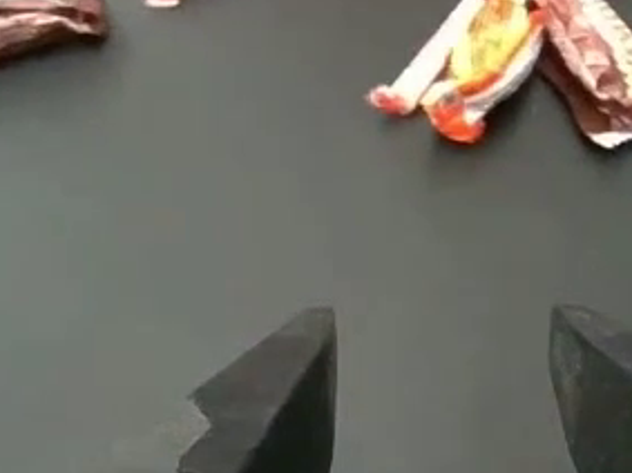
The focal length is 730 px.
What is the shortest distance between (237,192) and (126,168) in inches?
1.87

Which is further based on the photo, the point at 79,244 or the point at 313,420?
the point at 79,244

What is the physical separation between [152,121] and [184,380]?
0.113 m

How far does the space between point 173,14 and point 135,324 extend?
151mm

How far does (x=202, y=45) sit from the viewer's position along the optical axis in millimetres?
319

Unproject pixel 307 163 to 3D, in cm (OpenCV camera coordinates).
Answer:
(-0.3, -2.8, 28.1)

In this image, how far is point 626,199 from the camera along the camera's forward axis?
10.13 inches

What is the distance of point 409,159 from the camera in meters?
0.277

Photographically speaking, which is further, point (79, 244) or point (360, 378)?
point (79, 244)

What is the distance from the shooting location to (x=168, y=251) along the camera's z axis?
26.8 centimetres

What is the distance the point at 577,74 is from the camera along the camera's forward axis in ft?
0.883

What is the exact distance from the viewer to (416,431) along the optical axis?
0.225 metres

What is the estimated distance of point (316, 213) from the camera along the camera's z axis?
26.9 centimetres

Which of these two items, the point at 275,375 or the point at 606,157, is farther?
the point at 606,157

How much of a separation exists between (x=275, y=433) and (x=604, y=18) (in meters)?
0.252

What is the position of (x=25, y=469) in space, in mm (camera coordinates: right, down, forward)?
(-90, 73, 234)

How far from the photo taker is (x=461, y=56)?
0.924 feet
